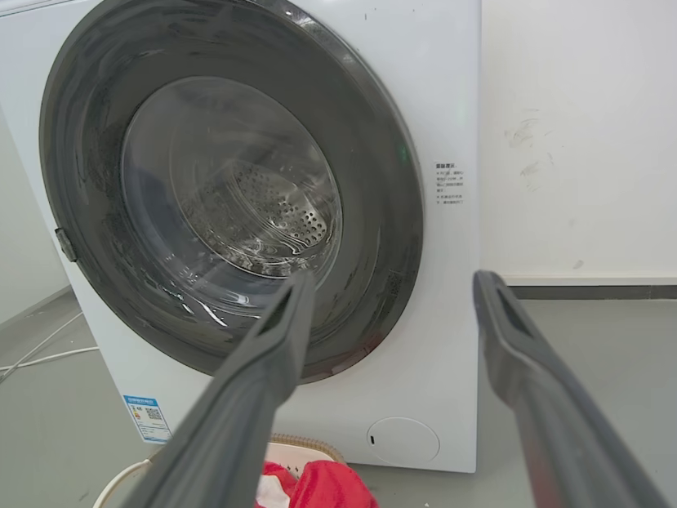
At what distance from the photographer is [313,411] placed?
63.2 centimetres

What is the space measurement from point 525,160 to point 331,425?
30.10 inches

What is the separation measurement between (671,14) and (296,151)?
88.4cm

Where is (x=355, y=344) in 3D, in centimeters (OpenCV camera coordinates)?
(2.1, 10.9, 49.1)

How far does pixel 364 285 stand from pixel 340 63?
0.762ft

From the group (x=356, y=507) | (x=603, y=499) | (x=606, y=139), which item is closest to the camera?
(x=603, y=499)

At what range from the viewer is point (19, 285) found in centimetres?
128.9

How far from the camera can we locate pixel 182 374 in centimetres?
67.2

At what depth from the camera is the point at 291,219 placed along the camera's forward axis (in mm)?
559

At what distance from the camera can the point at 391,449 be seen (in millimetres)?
629

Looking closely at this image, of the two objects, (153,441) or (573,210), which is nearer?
(153,441)

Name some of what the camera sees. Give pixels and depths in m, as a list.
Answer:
- door [372, 173]: 0.406 m
- white wall [626, 118]: 0.857 m

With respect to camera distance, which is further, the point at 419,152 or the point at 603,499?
the point at 419,152

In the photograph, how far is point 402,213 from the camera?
0.404 m

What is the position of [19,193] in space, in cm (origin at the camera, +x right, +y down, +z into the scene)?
(-94.6, -17.9, 128.9)

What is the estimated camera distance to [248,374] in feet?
0.265

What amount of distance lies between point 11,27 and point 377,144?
45.8cm

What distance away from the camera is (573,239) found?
3.280 feet
